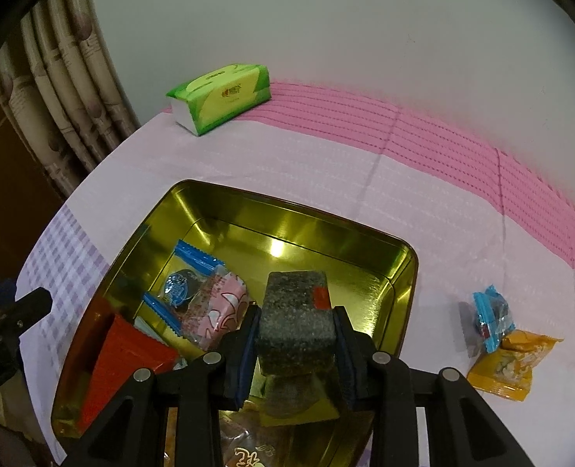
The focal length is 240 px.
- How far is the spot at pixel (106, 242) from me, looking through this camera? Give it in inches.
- Around 8.0 in.
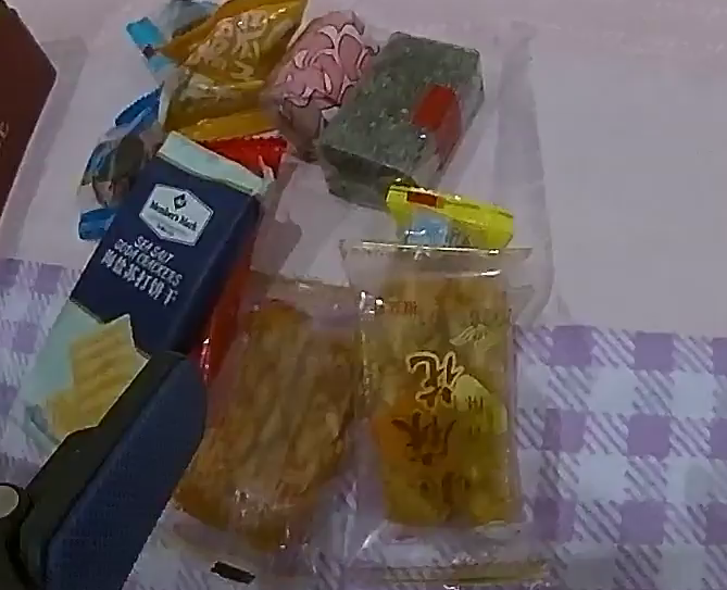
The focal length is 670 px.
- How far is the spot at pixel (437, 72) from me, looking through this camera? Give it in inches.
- Around 8.3 in.
